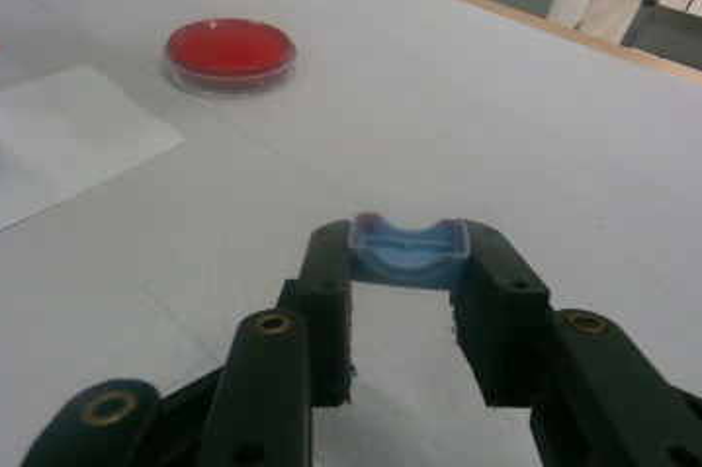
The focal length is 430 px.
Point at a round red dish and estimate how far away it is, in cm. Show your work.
Position in the image: (229, 53)
Opposite edges: (167, 54), (294, 54)
Size in pixels = 294 - 167 = 127 px
Real size ~ 7.4 cm
Depth = focal length * real size / size in pixels = 430 * 7.4 / 127 = 25.1 cm
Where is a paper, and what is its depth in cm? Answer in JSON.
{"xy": [47, 137], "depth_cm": 20.7}
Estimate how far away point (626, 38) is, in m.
1.397
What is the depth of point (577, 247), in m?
0.194
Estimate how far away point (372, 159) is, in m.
0.223
